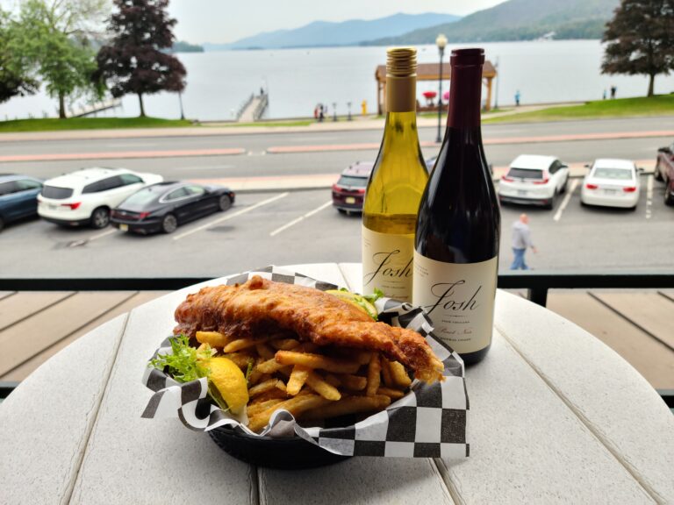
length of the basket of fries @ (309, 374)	9.4 in
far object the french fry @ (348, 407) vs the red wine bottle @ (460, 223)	the red wine bottle
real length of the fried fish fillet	8.3 in
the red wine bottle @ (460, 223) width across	2.9 in
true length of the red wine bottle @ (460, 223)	11.3 in
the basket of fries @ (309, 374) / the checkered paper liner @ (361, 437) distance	2.3 in
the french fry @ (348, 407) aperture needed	0.5 in
